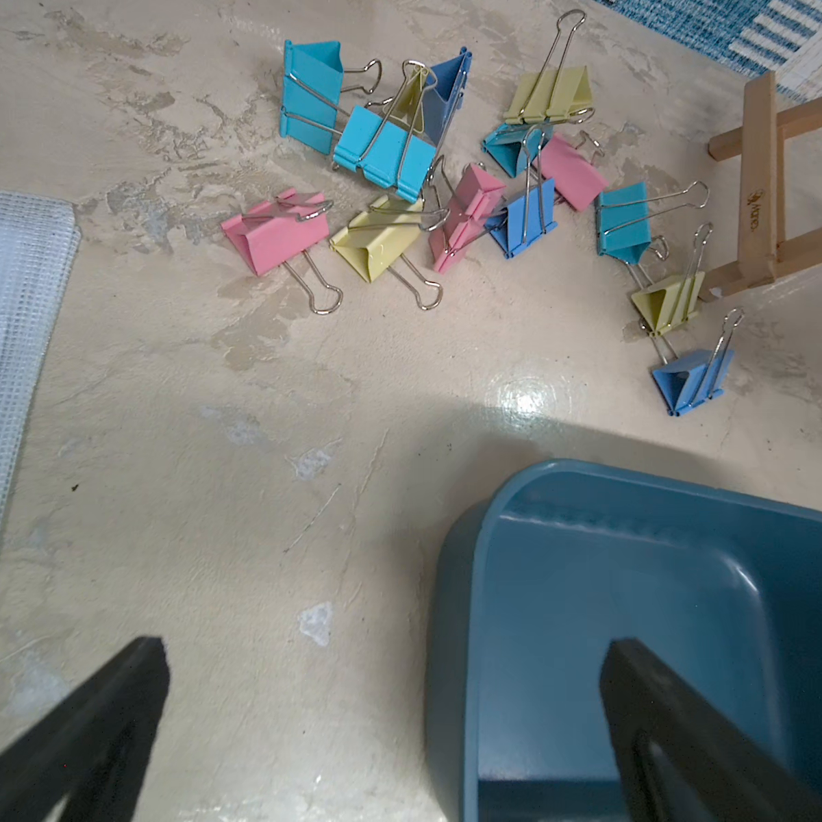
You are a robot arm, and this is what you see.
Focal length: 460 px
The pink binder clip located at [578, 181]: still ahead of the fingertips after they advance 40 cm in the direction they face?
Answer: No
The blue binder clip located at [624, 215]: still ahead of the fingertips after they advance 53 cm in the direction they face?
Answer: No
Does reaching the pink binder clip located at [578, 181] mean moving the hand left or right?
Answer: Right
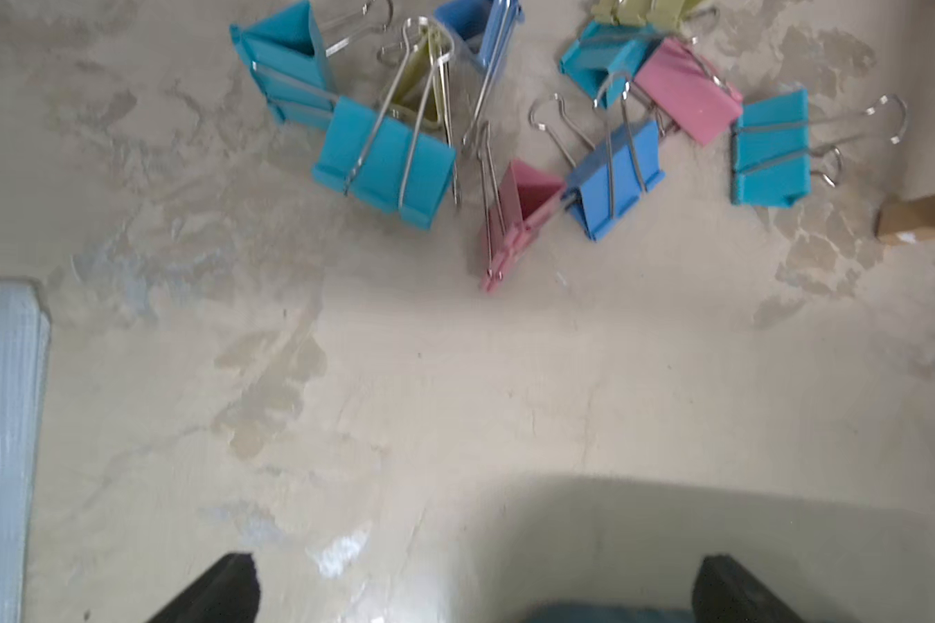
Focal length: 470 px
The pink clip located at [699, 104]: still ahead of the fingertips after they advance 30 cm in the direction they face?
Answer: No
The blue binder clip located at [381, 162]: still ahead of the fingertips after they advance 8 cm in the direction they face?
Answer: Yes
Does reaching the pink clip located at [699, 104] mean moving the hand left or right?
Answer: Right
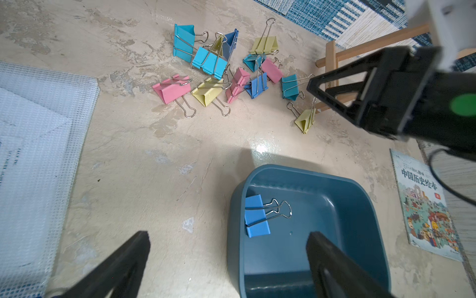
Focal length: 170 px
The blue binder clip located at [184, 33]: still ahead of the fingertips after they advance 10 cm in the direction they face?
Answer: Yes
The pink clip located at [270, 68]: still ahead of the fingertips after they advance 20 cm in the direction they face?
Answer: Yes
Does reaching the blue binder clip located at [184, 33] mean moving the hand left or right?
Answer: Left
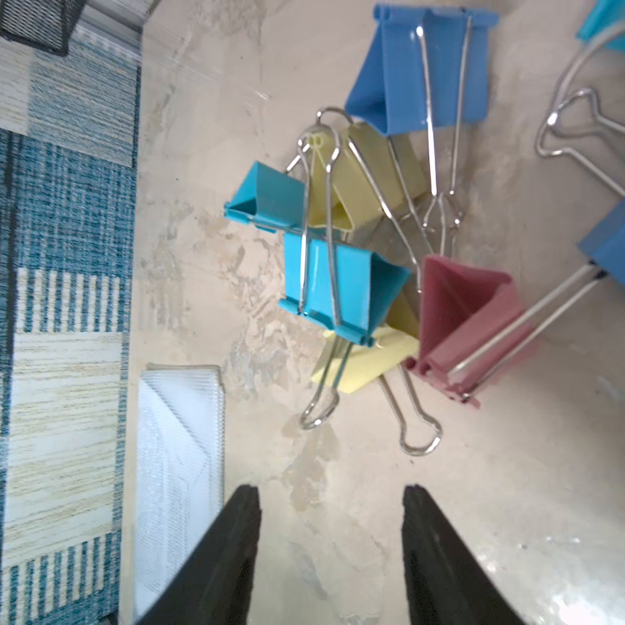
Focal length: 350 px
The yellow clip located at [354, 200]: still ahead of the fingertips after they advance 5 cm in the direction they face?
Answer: Yes
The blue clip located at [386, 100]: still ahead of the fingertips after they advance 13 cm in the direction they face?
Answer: No
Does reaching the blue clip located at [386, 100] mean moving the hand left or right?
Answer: Right
